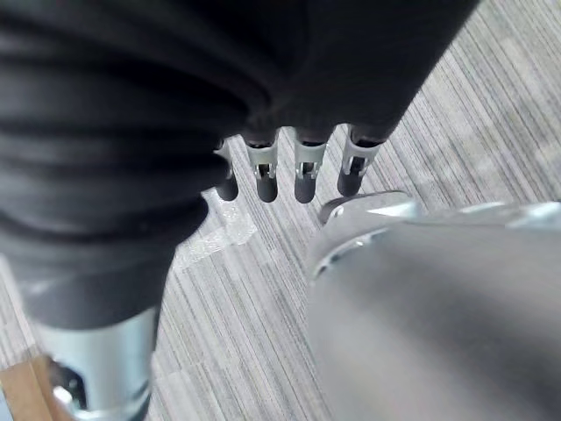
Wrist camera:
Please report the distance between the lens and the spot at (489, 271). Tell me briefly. Somewhere near 11.9 cm.
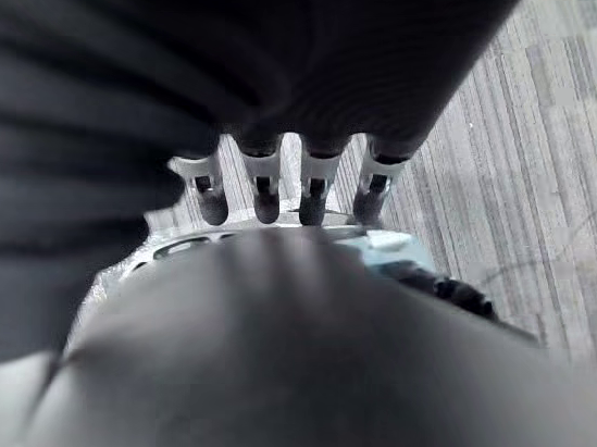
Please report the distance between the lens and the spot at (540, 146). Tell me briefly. Somewhere near 61.6 cm.
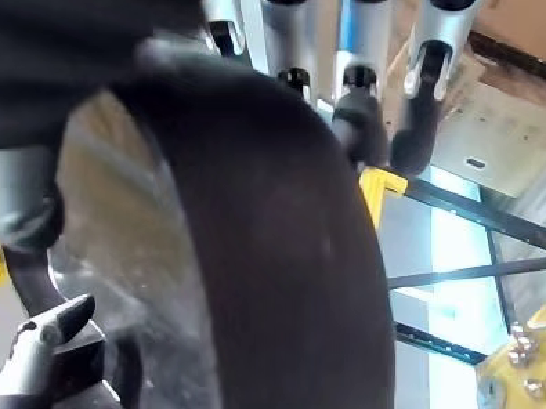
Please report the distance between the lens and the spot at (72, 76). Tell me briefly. Somewhere near 5.8 cm.
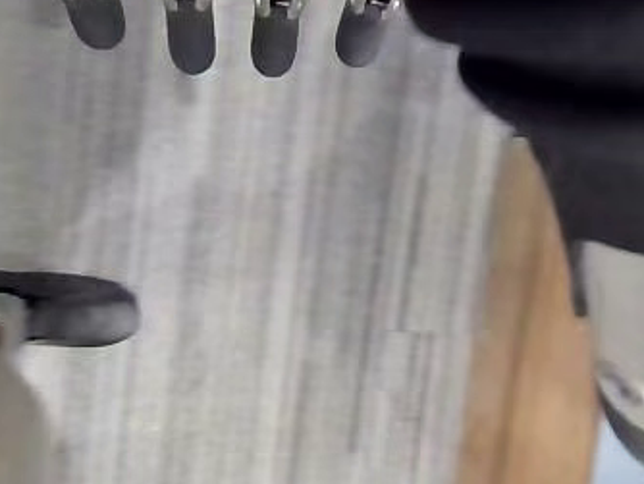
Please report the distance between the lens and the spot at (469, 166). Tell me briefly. Somewhere near 70.5 cm.
